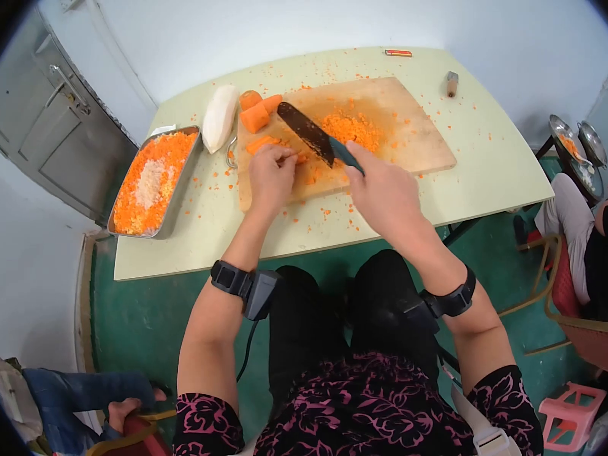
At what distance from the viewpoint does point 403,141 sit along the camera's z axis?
1.183ft

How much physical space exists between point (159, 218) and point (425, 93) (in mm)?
620

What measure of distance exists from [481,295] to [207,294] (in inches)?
14.07

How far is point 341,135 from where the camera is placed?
1.226ft

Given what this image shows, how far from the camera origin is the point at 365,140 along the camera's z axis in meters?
0.369

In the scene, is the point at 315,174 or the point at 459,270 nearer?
the point at 459,270

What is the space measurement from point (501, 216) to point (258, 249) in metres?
1.372

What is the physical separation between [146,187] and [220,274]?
24.3cm

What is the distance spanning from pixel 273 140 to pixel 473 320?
0.420 metres

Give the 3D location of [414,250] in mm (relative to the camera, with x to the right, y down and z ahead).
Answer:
(114, 23, 224)

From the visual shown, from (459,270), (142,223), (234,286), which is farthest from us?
(142,223)

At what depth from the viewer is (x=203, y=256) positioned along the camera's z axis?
1.178 ft

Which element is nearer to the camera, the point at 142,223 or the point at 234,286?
the point at 234,286

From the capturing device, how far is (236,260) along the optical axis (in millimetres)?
292

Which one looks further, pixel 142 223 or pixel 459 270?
pixel 142 223

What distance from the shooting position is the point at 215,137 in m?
0.411

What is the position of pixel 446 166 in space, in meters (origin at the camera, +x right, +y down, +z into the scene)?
(0.244, -0.108, 0.340)

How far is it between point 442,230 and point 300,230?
39.18 inches

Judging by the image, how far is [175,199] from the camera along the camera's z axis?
373 mm

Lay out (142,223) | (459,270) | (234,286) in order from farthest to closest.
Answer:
(142,223)
(234,286)
(459,270)

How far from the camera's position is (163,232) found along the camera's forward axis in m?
0.354

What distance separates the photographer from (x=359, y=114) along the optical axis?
0.397 metres

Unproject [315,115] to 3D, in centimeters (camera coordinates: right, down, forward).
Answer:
(2.1, -21.4, 41.0)
